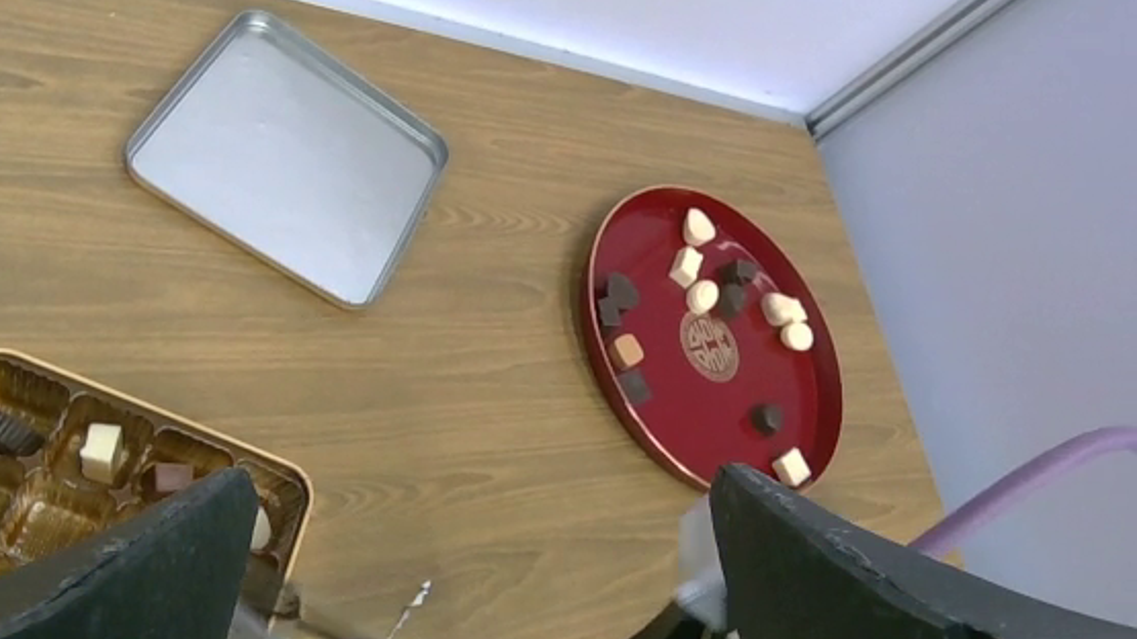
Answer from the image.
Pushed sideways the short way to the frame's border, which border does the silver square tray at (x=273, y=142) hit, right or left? Left
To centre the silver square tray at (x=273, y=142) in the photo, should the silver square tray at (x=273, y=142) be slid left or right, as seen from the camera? Right
